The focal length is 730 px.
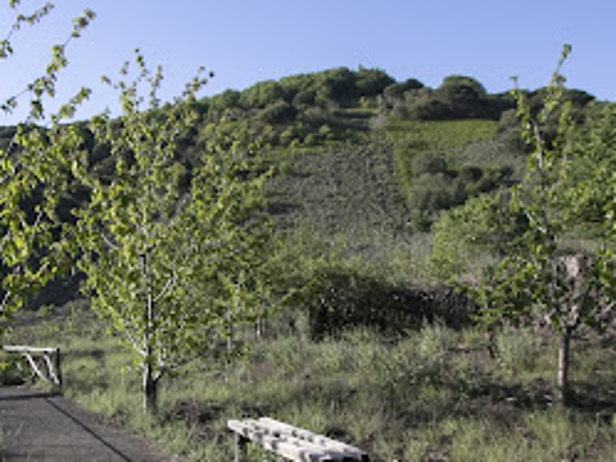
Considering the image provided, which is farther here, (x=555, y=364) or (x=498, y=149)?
(x=498, y=149)

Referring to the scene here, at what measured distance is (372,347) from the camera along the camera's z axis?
12347 mm

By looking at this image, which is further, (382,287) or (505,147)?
(505,147)

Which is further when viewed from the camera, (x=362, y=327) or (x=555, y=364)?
(x=362, y=327)

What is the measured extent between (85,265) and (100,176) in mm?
2204

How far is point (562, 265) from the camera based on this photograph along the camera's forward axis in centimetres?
1017

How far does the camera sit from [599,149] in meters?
20.3

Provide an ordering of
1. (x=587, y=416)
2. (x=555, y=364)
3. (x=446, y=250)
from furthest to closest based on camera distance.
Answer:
(x=446, y=250)
(x=555, y=364)
(x=587, y=416)

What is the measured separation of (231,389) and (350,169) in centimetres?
3970

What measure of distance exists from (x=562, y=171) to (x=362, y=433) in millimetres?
4317

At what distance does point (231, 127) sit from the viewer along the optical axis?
10.3 meters

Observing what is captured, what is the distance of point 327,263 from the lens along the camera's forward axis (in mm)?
15977

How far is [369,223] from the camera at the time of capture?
125 ft

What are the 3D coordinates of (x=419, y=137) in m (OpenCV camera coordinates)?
(8.10, -6.99, 58.96)

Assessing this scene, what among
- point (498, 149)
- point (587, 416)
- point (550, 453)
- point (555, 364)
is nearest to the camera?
point (550, 453)

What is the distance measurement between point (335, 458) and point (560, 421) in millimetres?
3953

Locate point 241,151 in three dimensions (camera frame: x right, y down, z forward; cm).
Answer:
(-94, -104, 988)

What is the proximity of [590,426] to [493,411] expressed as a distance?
1164 millimetres

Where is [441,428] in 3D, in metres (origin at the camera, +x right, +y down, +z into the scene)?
(1.45, 2.23, 8.35)

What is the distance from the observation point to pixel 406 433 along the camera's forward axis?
8.07m

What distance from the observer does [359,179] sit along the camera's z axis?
4759cm

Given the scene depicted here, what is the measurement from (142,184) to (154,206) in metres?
0.34

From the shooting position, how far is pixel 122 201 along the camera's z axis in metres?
9.30
